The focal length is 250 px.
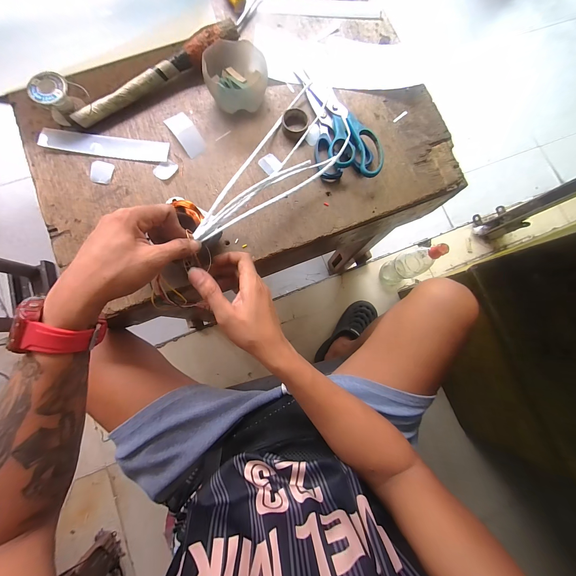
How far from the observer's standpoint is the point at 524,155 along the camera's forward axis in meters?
1.22

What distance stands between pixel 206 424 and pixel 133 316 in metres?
0.23

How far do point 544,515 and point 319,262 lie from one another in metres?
1.00

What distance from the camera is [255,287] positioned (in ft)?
1.00

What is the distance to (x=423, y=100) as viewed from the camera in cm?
43.5

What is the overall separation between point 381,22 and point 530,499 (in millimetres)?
1224

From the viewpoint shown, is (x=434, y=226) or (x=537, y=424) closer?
(x=537, y=424)

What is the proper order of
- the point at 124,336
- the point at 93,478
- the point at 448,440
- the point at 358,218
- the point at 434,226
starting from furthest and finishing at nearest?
the point at 434,226 → the point at 448,440 → the point at 93,478 → the point at 124,336 → the point at 358,218

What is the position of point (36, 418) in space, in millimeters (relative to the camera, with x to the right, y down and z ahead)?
(-220, 114, 219)

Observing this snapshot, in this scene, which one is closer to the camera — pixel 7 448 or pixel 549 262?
pixel 7 448

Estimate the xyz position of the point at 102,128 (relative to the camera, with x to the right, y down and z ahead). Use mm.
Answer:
(-289, -247, 389)

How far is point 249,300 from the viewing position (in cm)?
29.7

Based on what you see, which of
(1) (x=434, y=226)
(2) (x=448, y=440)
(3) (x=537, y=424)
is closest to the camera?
(3) (x=537, y=424)

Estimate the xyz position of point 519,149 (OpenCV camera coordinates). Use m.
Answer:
(1.165, -0.699, 1.260)

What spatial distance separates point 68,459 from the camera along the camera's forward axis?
24.8 centimetres

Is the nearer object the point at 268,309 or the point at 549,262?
the point at 268,309

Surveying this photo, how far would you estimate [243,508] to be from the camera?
1.052 ft

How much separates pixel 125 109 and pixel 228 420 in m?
0.53

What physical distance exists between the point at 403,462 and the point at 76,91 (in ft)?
2.28

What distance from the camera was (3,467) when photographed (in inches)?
8.26

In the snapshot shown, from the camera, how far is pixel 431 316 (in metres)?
0.38

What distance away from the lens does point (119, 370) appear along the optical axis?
1.268 feet

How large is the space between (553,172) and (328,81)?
1351 mm
